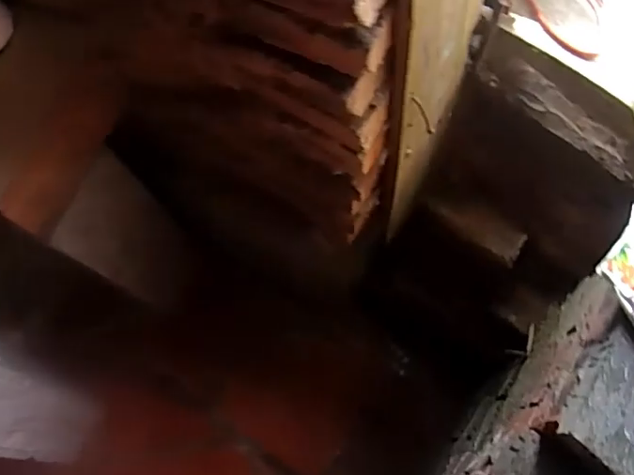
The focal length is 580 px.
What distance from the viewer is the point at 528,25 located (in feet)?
2.011

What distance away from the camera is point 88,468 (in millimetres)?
1071

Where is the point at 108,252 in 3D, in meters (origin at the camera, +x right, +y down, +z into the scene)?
(-0.310, 0.020, 0.825)

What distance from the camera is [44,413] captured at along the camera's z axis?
0.949 metres

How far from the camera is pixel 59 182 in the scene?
66.1 centimetres

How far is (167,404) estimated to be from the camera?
3.543 feet

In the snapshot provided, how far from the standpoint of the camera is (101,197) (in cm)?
75.7

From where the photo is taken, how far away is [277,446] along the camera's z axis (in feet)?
3.575

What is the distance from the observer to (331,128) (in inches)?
20.30

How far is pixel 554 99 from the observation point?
64.7 centimetres
